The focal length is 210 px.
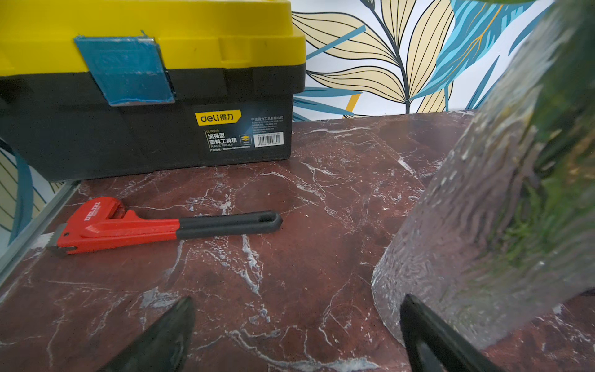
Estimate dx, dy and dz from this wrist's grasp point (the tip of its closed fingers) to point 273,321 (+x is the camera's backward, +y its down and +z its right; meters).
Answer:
(-0.078, 0.056, -0.020)

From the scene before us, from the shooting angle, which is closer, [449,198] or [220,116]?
[449,198]

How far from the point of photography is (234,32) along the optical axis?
0.675 ft

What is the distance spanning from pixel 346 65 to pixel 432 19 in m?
0.175

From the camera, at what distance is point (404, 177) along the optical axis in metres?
0.308

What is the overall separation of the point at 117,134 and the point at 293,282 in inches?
10.28

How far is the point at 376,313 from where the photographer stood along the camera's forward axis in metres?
0.179

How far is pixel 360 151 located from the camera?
351 millimetres

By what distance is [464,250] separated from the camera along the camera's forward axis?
0.338 ft

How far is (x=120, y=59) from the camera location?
0.195 meters

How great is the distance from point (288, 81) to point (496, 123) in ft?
0.663

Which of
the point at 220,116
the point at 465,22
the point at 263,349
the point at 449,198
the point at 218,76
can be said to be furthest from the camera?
the point at 465,22

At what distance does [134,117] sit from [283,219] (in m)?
0.205

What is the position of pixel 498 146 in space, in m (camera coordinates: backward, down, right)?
(-0.083, -0.015, 0.081)

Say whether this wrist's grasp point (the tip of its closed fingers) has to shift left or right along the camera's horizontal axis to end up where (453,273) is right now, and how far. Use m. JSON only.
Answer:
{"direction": "right", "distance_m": 0.084}

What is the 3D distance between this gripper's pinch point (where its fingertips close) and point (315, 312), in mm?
99

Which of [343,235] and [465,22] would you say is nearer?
[343,235]

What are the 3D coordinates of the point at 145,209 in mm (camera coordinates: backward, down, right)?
(-253, 28, -184)

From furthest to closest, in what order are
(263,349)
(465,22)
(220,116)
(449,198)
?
(465,22) > (220,116) > (263,349) > (449,198)

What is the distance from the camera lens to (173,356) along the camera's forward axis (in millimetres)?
80

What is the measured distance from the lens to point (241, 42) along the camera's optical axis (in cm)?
20.9

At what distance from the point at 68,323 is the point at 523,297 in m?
0.305

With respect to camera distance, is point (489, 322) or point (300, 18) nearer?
point (489, 322)

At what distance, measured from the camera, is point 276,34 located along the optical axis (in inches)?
8.53

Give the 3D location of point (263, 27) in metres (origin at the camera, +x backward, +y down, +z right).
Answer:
(-0.210, -0.149, -0.034)

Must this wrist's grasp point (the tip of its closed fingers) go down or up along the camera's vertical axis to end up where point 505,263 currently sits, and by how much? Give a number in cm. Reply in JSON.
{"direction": "up", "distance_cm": 1.8}
